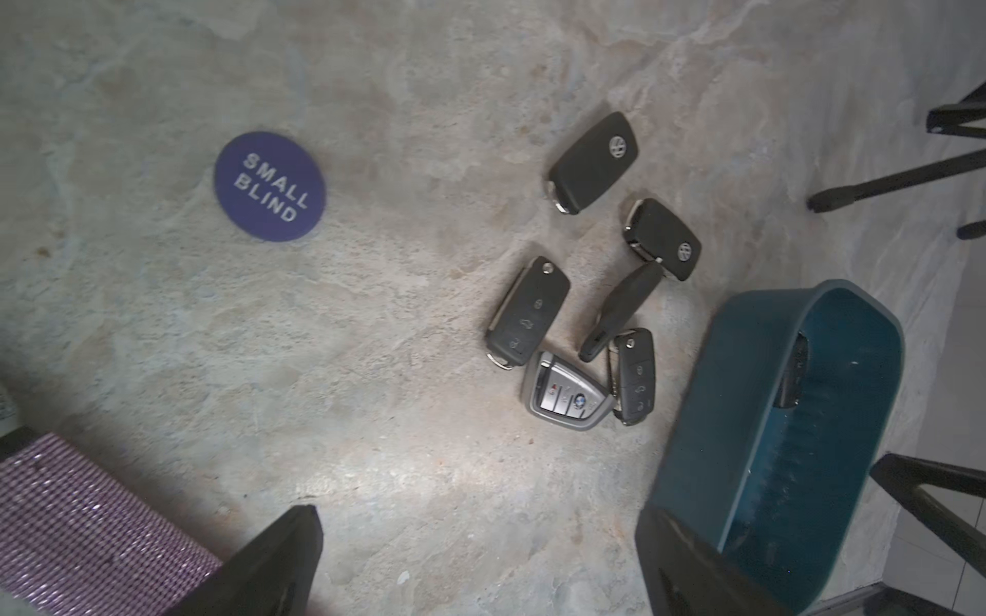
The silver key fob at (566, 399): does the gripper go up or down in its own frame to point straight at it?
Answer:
Down.
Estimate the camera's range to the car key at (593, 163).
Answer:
21.1 centimetres.
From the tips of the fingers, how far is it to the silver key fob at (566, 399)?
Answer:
14.7 centimetres.
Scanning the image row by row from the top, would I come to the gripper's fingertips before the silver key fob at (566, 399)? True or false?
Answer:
False.
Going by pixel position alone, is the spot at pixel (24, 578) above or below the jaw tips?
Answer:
Below.
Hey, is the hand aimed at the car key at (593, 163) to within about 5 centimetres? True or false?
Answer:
False.
